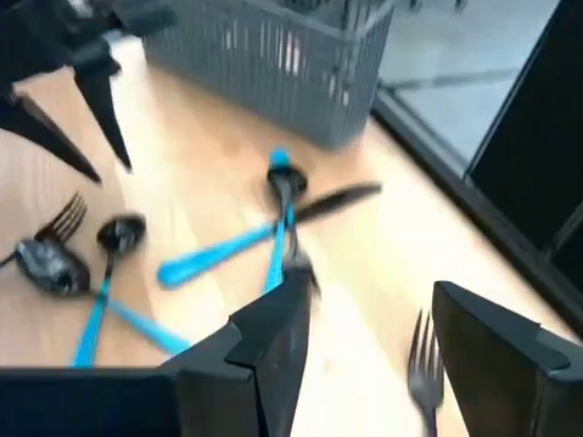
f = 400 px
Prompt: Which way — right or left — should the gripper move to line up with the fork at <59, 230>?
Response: left

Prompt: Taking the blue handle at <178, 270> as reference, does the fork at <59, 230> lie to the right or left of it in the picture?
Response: left

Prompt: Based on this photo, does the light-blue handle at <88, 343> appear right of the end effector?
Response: no

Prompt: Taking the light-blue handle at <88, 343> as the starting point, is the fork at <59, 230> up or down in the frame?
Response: up

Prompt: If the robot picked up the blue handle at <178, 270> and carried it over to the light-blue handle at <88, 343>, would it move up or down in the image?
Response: down

